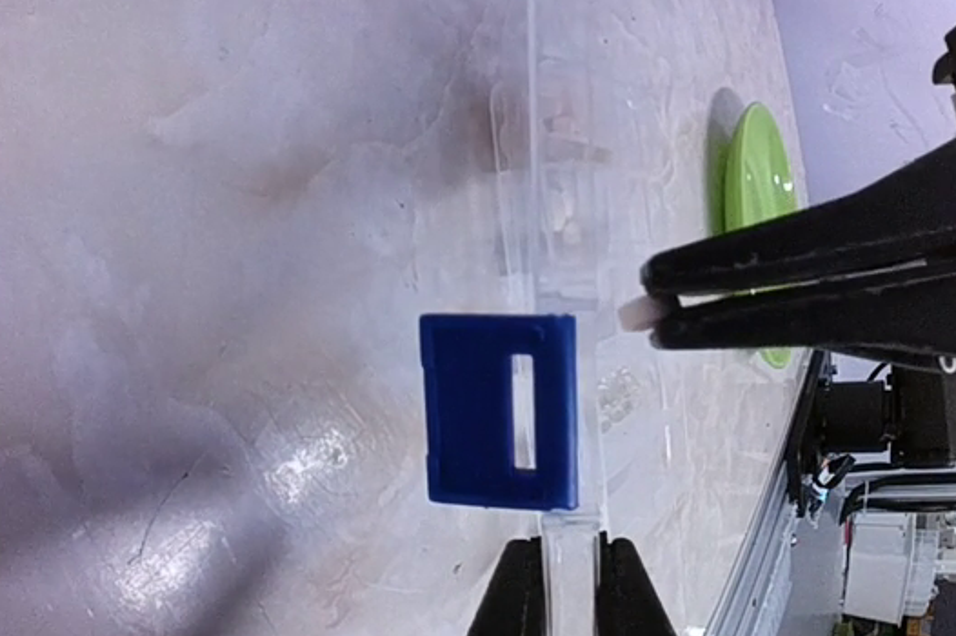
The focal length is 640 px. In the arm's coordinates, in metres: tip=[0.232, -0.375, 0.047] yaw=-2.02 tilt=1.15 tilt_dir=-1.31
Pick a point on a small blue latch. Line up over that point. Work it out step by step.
Small blue latch: pixel (468, 349)
Going straight down, the gripper lands at: (387, 528)
Offset right in the picture ≈ -0.027 m (as if seen from straight overhead; perspective puts the point's pixel right of the landing spot)
Offset up in the picture ≈ 0.035 m
Picture right, in the arm's axes = (cos(yaw), sin(yaw)) = (cos(-2.02), sin(-2.02)) = (-0.434, -0.901)
Picture up, in the arm's axes = (-sin(yaw), cos(yaw)) = (0.901, -0.434)
Move = offset right × picture right + offset up × picture up = -0.027 × (-0.434, -0.901) + 0.035 × (0.901, -0.434) = (0.043, 0.009) m
Target = tip + move = (0.232, -0.375) + (0.043, 0.009) = (0.275, -0.366) m
Distance to move = √(0.043² + 0.009²) = 0.044 m
Lined up to begin with (within 0.02 m)? 0.044 ≥ 0.02, so no
